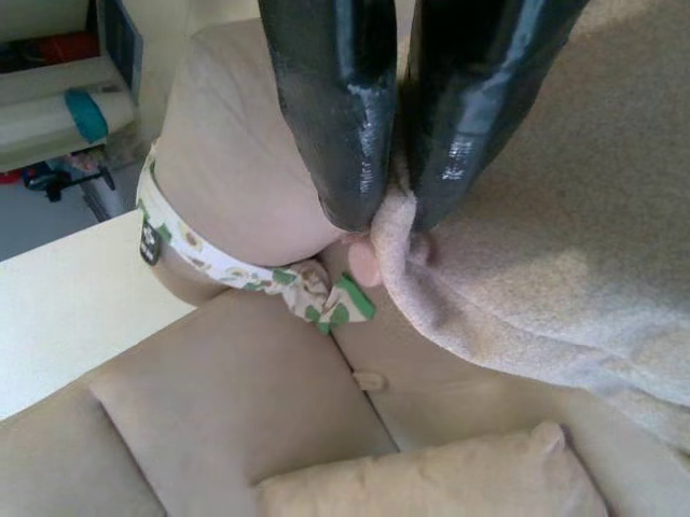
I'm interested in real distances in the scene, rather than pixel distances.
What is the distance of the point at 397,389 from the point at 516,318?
2.306ft

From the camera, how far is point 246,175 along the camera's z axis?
0.422m

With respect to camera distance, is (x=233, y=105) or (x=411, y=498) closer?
(x=233, y=105)

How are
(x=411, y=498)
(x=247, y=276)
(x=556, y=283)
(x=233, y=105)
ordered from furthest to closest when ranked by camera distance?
(x=247, y=276)
(x=411, y=498)
(x=233, y=105)
(x=556, y=283)

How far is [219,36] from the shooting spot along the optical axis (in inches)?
14.90

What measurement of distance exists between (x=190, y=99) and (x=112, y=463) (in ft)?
2.170

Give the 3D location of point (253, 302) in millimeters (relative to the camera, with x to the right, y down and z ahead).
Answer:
(-178, 67, 814)

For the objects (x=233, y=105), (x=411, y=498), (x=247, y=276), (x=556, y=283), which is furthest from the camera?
(x=247, y=276)

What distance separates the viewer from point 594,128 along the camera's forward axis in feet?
0.312

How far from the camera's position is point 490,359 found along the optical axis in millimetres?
105

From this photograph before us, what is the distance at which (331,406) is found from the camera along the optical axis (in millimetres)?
839

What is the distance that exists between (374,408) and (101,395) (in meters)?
0.503

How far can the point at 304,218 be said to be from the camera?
17.94 inches

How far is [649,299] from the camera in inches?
3.35

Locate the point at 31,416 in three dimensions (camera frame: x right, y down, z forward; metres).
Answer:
(-0.533, 0.252, 0.724)

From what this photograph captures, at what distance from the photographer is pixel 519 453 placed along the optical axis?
455 millimetres

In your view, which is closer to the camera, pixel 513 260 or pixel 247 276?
pixel 513 260

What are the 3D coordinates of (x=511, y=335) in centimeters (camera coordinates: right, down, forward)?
(3.6, 1.5, 9.5)

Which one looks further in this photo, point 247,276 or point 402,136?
point 247,276

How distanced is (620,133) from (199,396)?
0.815m

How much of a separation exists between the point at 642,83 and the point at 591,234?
35 millimetres

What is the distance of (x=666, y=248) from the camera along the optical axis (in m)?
0.086

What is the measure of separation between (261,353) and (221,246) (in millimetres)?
281
